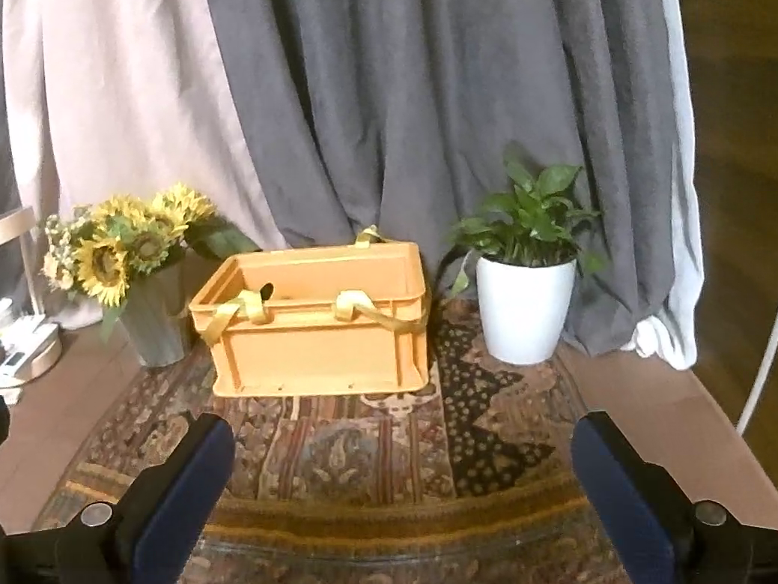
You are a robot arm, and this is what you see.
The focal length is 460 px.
(1) I'd like the distance from the camera to the white pot at pixel x=525, y=287. Measure in millimetres. Roughly is fine. Answer in JSON.
Solution: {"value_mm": 577}
(2) How about the white pot at pixel x=525, y=287, does it exceed 200 millimeters across? Answer in JSON.
Solution: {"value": false}
(3) Which is further off, the orange crate at pixel x=320, y=337 or the patterned rug at pixel x=381, y=520? Answer in JSON.
Solution: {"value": "orange crate"}
